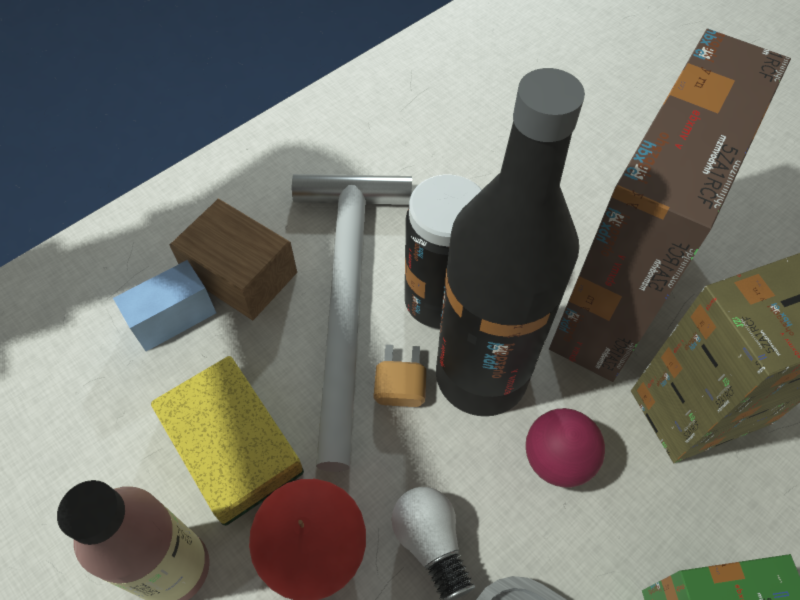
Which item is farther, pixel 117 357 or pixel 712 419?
pixel 117 357

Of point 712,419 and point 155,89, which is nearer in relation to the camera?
point 712,419

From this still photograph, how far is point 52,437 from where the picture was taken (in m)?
0.55

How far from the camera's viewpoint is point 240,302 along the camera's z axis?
0.58 meters

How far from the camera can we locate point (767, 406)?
480 mm

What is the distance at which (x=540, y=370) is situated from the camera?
1.895 feet

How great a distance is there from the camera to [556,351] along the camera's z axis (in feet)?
1.91

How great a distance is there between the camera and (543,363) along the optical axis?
581mm

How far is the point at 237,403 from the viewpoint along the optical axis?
0.53 m

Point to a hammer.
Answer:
[344,296]

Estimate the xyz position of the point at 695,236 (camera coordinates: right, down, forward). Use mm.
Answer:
(169, -36, 403)

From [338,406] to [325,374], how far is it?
0.105 ft

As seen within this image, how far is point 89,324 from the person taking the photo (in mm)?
598

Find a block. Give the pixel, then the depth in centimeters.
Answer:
(236, 258), 57.4 centimeters

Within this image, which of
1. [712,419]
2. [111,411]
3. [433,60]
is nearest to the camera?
[712,419]

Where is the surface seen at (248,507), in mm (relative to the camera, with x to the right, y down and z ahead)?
(-110, 151, 512)

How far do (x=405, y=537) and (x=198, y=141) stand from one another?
137.6cm

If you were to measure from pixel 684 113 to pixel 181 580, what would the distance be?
0.43 metres

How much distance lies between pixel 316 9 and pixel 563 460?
1704mm
